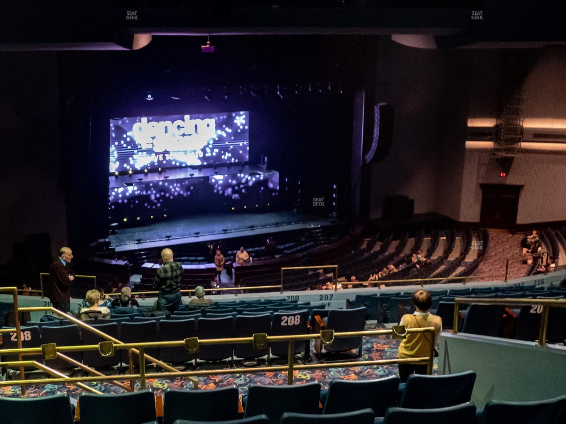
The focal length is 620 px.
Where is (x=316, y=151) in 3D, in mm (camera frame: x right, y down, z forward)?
(1180, -2142, 22175)

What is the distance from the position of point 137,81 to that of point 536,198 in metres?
14.0

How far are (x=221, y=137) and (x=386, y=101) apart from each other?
5.99 m

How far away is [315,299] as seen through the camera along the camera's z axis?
1091cm

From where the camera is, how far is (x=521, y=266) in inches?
740

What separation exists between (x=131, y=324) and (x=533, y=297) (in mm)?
5621

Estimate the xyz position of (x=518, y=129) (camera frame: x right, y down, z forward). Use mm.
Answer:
(7711, -2711, 21244)

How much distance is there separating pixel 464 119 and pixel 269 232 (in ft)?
25.8

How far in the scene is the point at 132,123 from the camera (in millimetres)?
19637

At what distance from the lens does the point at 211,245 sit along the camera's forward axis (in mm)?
19059

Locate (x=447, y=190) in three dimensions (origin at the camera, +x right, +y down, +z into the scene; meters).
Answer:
(5.94, -0.78, 23.29)

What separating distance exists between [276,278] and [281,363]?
10.7m

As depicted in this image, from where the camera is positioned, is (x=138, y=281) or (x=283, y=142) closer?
(x=138, y=281)

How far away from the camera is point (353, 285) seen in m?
15.6

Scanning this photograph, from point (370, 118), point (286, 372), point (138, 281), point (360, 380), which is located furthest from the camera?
point (370, 118)

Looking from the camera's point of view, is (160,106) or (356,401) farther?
(160,106)

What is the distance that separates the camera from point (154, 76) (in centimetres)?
1805

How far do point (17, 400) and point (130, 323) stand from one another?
2.73m

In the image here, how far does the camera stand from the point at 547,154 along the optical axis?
21751 mm

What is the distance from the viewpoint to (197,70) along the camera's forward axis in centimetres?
1855

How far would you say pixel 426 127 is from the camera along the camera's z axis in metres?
23.3

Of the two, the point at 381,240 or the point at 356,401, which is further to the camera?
the point at 381,240

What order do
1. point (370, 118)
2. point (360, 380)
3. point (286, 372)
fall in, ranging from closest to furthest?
point (360, 380)
point (286, 372)
point (370, 118)
